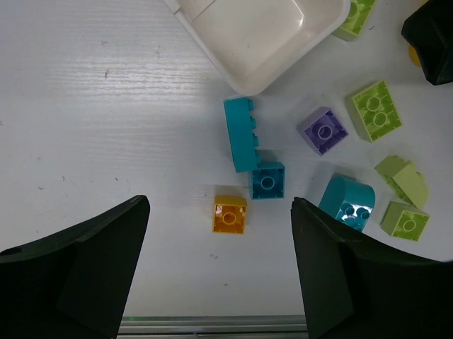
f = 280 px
Suppose the image is rotated so its right edge becomes the top edge. Would the purple lego @ column 321, row 130 be below or above the orange-yellow lego @ column 230, row 208?
above

Suppose the photo fades out column by column, beginning on the left. Is the cyan lego @ column 348, row 200 gone before the middle of the picture?
no

A caption banner slides in from one edge of the photo. From which edge, top or bottom, must it come to cover the purple lego @ column 321, row 130 before the orange-yellow lego @ column 230, row 208?
top

Scanning the picture right to left like Arabic text, which would you reach first, the cyan lego @ column 348, row 200 or the orange-yellow lego @ column 230, row 208?
the cyan lego

